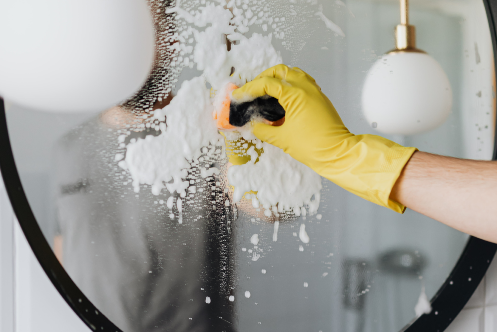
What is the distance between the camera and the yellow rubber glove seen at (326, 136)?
48.9 cm
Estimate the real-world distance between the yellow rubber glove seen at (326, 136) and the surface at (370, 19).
19.5 cm
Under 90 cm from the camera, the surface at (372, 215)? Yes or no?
yes
